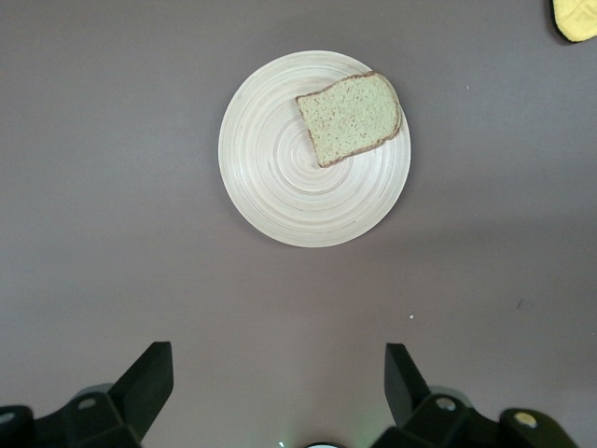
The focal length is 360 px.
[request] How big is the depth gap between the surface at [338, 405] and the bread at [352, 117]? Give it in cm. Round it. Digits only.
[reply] 14
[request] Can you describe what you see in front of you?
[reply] I see a slice of bread lying on a round, pale plate with a ring pattern, set on a plain greyish surface. Part of a yellow object shows at the top right corner. Two dark gripper fingers reach in from the bottom of the view.
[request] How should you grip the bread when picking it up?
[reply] Gently, so it isn't squashed or torn
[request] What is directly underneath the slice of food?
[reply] A round, pale plate
